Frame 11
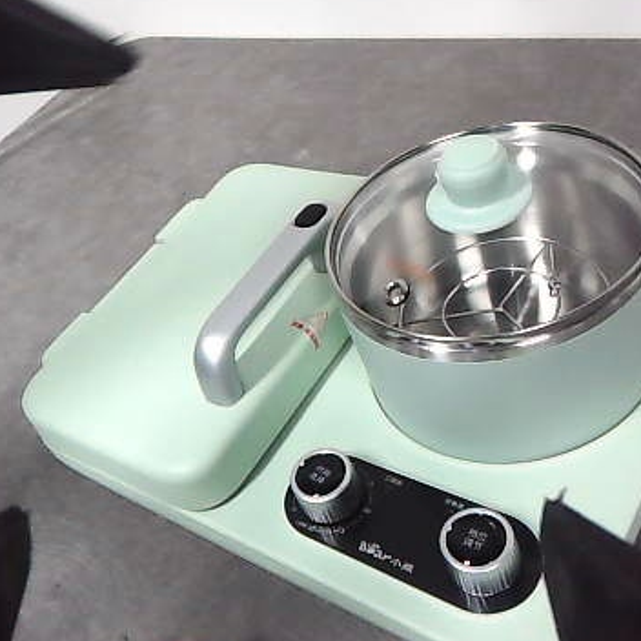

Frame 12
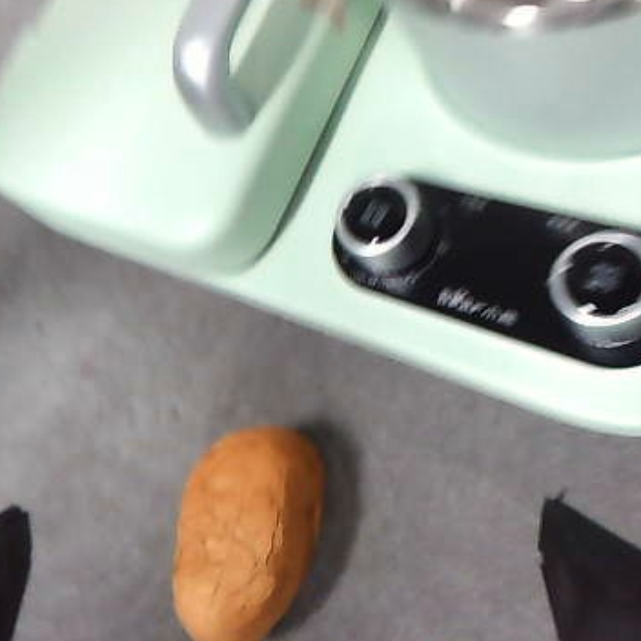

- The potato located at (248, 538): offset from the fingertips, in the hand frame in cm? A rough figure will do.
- Left: 1 centimetre, then down: 12 centimetres, then forward: 17 centimetres.
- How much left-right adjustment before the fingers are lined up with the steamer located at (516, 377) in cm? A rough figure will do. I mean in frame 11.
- Right: 10 centimetres.
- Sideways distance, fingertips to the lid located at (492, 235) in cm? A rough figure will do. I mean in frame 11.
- Right: 10 centimetres.
